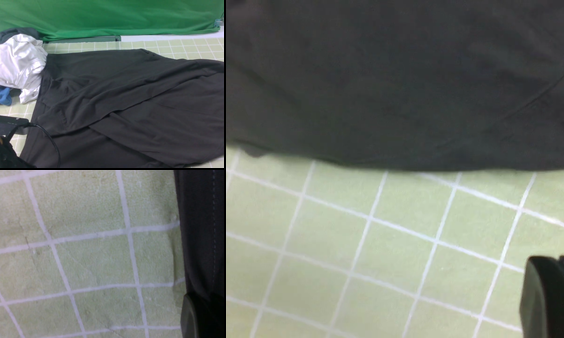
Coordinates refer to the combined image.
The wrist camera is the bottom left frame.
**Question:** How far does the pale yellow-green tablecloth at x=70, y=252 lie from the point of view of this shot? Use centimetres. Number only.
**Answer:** 13.4

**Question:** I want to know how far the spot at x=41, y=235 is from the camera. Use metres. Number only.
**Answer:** 0.129

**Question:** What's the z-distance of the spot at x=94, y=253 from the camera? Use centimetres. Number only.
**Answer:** 13.4

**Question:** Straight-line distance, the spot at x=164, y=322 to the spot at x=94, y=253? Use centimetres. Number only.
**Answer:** 7.7

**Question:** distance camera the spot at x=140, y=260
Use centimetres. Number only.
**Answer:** 13.6

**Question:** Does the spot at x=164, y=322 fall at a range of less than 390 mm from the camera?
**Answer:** yes

